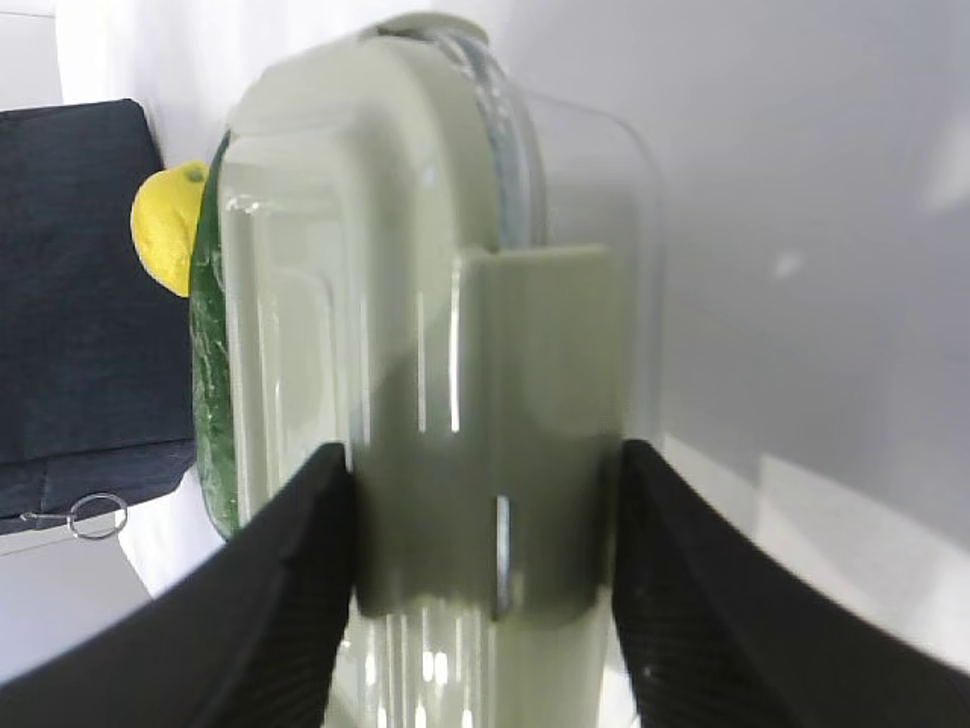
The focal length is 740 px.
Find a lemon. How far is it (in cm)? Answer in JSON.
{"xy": [167, 205], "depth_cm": 31.8}
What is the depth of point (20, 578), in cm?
128.6
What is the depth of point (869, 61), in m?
0.10
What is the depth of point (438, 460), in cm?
9.8
